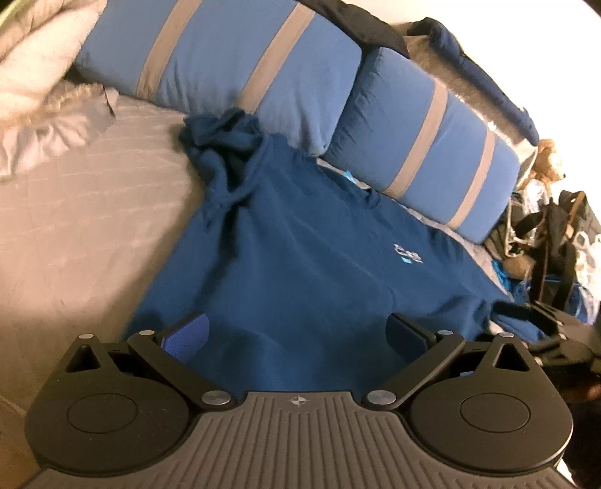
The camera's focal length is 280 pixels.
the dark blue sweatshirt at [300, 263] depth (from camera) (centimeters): 28.0
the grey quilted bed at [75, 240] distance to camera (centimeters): 18.7
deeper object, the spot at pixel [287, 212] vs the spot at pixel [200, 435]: spot at pixel [287, 212]
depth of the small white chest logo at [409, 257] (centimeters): 44.4
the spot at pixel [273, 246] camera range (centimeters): 27.5
